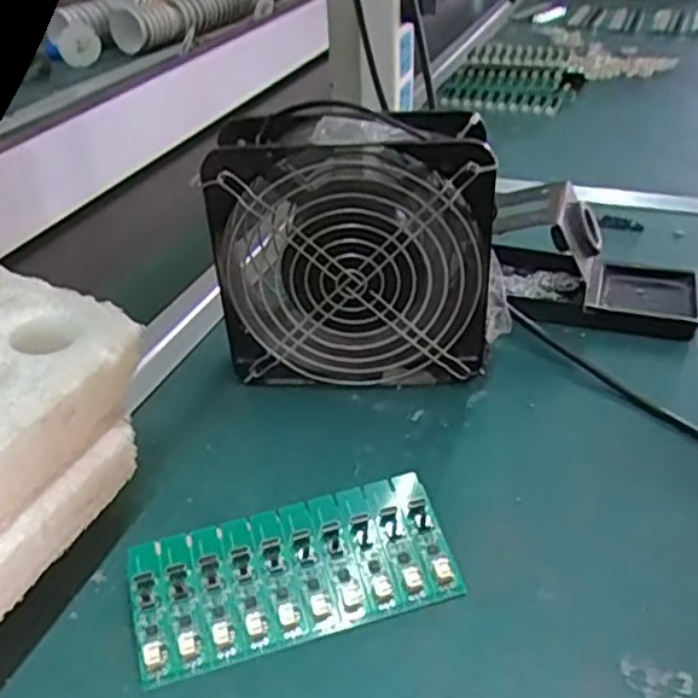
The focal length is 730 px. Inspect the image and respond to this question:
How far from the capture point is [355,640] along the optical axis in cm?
30.5

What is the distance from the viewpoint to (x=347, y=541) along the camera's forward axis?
0.33 metres

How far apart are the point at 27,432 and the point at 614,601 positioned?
0.26 m

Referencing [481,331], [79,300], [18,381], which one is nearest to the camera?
[18,381]

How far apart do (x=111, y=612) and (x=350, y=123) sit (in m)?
0.26

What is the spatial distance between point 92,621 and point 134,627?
0.078 ft

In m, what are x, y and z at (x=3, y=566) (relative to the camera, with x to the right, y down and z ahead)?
(-0.130, 0.082, 0.275)

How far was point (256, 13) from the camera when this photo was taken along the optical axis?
125.3 cm

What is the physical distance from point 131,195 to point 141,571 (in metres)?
0.49

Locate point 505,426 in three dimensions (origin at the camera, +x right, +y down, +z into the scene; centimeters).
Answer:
(8.8, 4.4, 41.1)

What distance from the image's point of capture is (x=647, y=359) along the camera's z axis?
1.504 feet

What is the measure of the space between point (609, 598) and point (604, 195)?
0.43 meters

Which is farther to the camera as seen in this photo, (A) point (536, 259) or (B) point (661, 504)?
(A) point (536, 259)

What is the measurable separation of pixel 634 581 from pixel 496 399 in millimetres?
133

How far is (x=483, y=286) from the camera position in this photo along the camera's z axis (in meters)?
0.40

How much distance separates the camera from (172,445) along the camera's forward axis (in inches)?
16.17

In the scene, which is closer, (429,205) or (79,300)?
(79,300)

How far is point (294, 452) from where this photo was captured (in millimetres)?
406

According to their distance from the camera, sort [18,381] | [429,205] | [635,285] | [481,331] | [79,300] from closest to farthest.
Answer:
1. [18,381]
2. [79,300]
3. [429,205]
4. [481,331]
5. [635,285]

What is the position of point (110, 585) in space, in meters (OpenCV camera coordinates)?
(-0.109, 0.108, 0.336)

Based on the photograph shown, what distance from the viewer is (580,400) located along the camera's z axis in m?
0.43

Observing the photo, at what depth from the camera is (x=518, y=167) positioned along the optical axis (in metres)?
0.90

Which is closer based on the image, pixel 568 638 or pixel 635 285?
pixel 568 638
